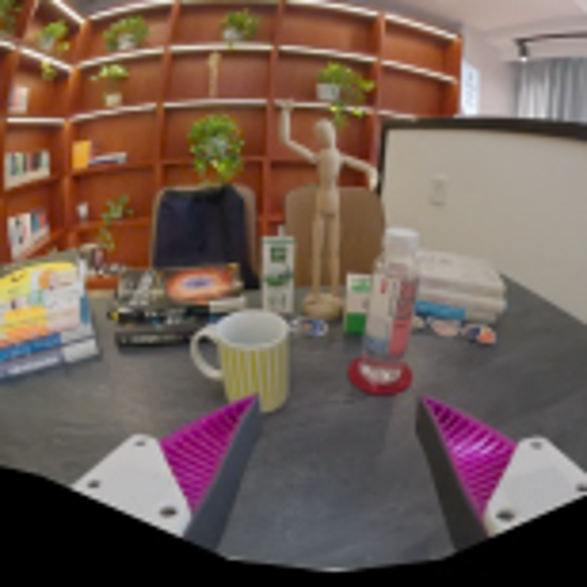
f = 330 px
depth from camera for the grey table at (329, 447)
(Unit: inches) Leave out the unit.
12.7
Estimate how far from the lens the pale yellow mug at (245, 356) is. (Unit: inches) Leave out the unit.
13.1
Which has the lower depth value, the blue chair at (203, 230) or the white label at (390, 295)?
white label
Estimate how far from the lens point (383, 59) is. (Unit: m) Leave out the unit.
2.028
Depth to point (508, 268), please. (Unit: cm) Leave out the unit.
75.8
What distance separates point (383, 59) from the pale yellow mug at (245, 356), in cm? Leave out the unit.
261.1
